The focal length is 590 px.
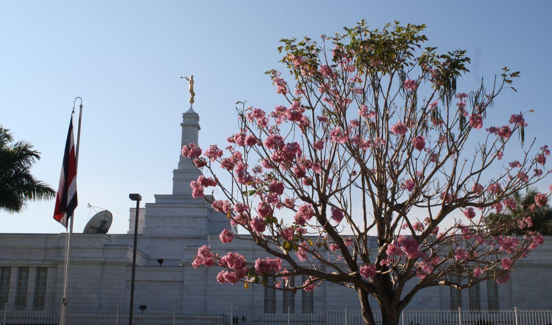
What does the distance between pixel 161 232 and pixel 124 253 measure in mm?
7253

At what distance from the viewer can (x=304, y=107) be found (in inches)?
518

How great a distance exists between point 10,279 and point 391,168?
24.0m

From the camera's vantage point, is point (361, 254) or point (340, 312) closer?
point (361, 254)

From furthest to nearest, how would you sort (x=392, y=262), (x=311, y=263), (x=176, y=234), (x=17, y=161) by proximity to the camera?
(x=176, y=234) → (x=17, y=161) → (x=311, y=263) → (x=392, y=262)

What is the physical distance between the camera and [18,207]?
26.3m

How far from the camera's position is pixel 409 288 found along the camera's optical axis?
97.1 ft

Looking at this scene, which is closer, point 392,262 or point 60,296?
point 392,262

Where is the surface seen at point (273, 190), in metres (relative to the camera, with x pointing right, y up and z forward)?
(-0.04, -0.55, 11.59)

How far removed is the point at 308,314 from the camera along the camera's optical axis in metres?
27.3

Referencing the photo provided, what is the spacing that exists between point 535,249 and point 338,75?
2067 cm

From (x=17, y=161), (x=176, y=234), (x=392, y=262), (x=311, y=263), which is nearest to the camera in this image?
(x=392, y=262)

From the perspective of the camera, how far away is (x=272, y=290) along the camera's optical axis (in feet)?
96.5

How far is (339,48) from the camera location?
1339 centimetres

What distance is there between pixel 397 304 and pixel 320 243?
2012mm

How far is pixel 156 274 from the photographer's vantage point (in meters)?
30.2

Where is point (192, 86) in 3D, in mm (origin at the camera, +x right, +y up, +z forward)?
(-5750, 5210, 40625)

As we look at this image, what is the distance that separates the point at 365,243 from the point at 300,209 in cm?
152

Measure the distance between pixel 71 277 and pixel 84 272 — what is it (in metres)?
0.67

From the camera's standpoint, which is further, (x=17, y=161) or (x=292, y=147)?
(x=17, y=161)

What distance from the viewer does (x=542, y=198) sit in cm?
1377

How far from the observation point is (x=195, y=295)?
29797 mm

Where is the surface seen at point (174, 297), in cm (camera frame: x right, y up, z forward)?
(-519, -686, 3000)
